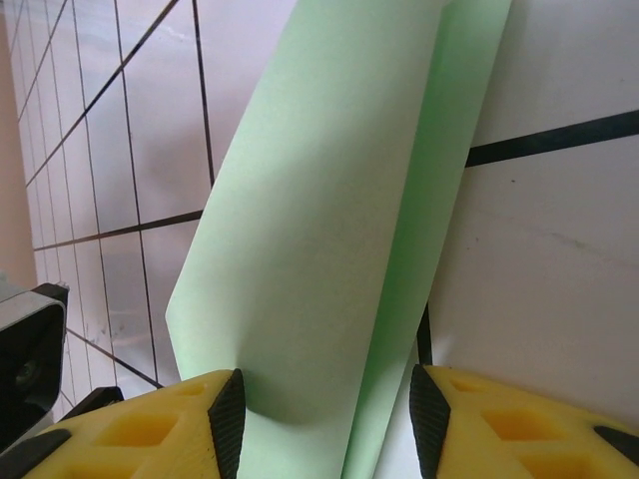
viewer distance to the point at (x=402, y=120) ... 0.084 m
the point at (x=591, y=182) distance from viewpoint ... 0.069 m
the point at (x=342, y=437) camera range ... 0.111 m
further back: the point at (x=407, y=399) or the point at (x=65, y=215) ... The point at (x=65, y=215)
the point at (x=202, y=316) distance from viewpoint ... 0.122 m
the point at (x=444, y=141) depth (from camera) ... 0.084 m
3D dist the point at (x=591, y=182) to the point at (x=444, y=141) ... 0.028 m
